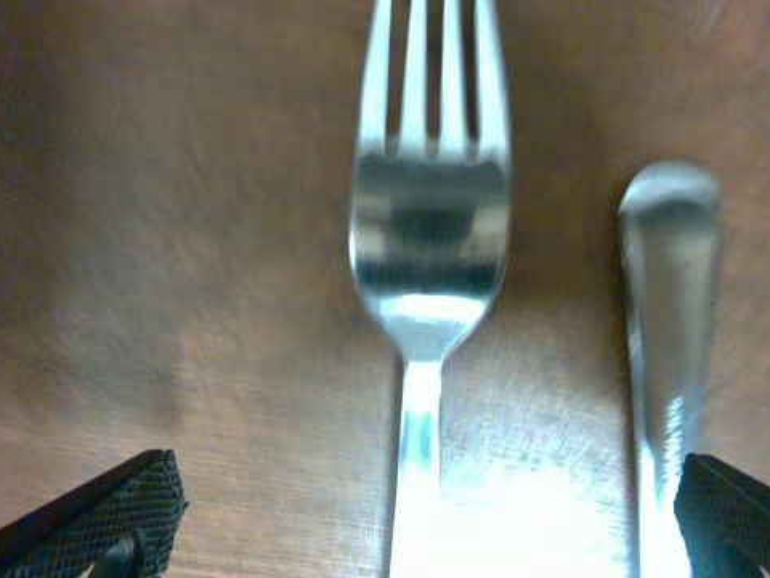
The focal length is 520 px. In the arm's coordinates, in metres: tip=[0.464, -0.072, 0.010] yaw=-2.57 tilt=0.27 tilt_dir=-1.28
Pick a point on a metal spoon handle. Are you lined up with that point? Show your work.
Metal spoon handle: at (669, 206)
Where the gripper would land: (417, 437)
Offset right in the picture ≈ 0.050 m
Offset up in the picture ≈ 0.049 m
Picture right, in the arm's axes = (cos(yaw), sin(yaw)) = (cos(-2.57), sin(-2.57)) = (-0.841, -0.541)
Picture up, in the arm's axes = (-sin(yaw), cos(yaw)) = (0.541, -0.841)
Move = offset right × picture right + offset up × picture up = 0.050 × (-0.841, -0.541) + 0.049 × (0.541, -0.841) = (-0.016, -0.068) m
New position = tip + move = (0.464, -0.072) + (-0.016, -0.068) = (0.448, -0.140) m
Distance to move = √((-0.016)² + (-0.068)²) = 0.070 m
Lined up (within 0.02 m)? 0.070 ≥ 0.02, so no
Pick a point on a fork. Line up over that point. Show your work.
Fork: at (430, 187)
Where the gripper would land: (417, 437)
Offset right in the picture ≈ 0.002 m
Offset up in the picture ≈ 0.052 m
Picture right, in the arm's axes = (cos(yaw), sin(yaw)) = (cos(-2.57), sin(-2.57)) = (-0.841, -0.541)
Picture up, in the arm's axes = (-sin(yaw), cos(yaw)) = (0.541, -0.841)
Move = offset right × picture right + offset up × picture up = 0.002 × (-0.841, -0.541) + 0.052 × (0.541, -0.841) = (0.026, -0.045) m
New position = tip + move = (0.464, -0.072) + (0.026, -0.045) = (0.490, -0.117) m
Distance to move = √(0.026² + (-0.045)²) = 0.052 m
Lined up before moving (within 0.02 m)? 0.052 ≥ 0.02, so no
